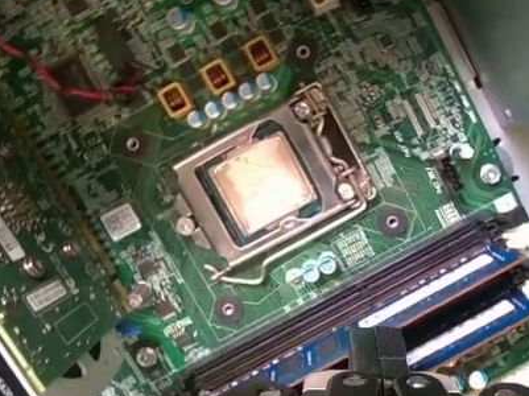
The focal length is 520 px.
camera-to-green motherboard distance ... 20.0 cm.
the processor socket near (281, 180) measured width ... 6.7 cm.
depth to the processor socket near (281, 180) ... 20.1 cm.
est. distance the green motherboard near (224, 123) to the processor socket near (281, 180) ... 3.1 cm.
